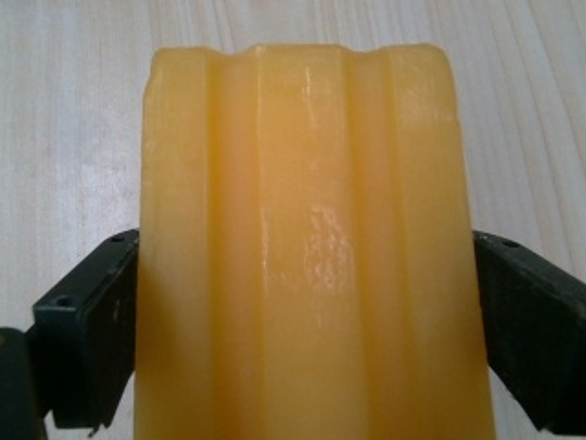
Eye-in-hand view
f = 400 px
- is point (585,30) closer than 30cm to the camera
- yep
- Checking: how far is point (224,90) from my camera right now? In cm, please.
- around 8.6cm
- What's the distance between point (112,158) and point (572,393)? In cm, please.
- around 17.3cm
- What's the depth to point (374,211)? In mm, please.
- around 82mm
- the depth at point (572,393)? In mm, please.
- around 68mm
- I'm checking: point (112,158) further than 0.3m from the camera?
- nope
